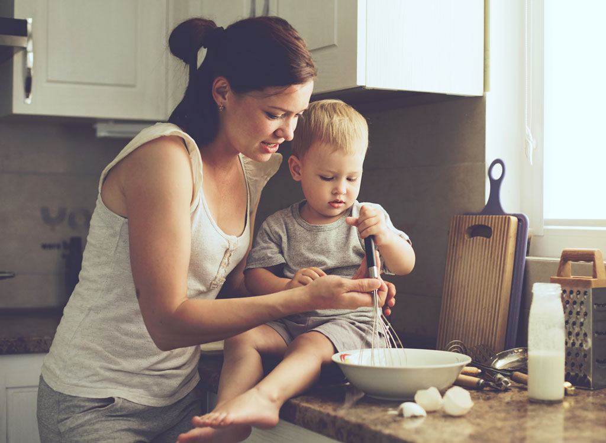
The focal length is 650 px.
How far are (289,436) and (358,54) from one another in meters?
0.77

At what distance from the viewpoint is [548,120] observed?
4.96 feet

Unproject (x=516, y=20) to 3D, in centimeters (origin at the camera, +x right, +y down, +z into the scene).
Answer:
(51, -48, 154)

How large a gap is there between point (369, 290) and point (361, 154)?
0.34m

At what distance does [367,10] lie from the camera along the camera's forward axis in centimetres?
135

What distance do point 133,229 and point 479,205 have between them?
0.82 meters

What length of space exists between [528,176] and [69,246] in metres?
1.65

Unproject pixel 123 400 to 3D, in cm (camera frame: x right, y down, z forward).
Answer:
(-30, 30, 109)

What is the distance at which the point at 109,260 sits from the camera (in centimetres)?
111

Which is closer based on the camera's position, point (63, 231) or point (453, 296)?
point (453, 296)

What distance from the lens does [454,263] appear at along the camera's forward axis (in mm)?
1461

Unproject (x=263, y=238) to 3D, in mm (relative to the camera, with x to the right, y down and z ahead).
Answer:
(-82, 35, 1353)

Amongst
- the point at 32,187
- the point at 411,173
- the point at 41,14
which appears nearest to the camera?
the point at 411,173

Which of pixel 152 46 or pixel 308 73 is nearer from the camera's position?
pixel 308 73

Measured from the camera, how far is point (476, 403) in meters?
0.98

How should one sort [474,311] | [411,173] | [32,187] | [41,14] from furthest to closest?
[32,187] > [41,14] > [411,173] > [474,311]

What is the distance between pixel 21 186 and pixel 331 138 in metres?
1.52

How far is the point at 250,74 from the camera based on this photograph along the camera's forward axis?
111cm

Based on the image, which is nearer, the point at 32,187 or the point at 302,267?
the point at 302,267

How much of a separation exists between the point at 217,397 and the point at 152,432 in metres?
0.13

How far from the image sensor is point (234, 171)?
1312 millimetres

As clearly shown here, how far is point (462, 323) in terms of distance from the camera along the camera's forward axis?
1.42m

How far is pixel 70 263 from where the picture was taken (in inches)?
92.5
